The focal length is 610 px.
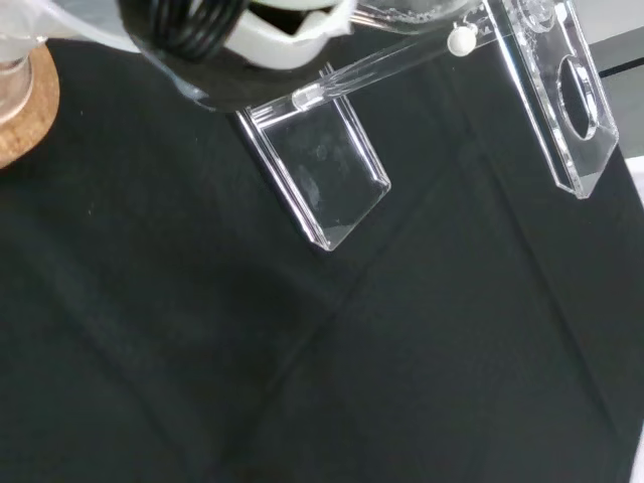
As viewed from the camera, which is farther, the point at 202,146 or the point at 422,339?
the point at 422,339

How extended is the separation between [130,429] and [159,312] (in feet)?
0.204

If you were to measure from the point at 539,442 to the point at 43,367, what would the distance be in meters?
0.486

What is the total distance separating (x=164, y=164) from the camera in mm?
355

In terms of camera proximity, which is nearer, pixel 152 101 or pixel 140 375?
pixel 140 375

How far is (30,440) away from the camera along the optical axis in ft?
0.944

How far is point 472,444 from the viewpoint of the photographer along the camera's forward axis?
0.531 metres

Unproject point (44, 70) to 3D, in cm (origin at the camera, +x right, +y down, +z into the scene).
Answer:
(-12.8, -7.9, 28.5)

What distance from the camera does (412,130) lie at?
1.733 ft

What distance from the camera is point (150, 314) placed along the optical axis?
33.8cm

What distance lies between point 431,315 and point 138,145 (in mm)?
282

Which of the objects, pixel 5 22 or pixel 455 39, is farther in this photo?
pixel 455 39

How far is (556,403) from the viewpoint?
2.118ft

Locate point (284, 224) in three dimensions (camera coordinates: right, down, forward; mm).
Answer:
(-28, -12, 414)

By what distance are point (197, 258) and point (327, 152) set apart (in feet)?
0.456

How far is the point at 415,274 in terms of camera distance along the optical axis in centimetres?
50.7

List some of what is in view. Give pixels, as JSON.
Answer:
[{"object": "cork ring", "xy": [25, 112]}]

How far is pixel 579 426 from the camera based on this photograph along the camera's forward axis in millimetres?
673
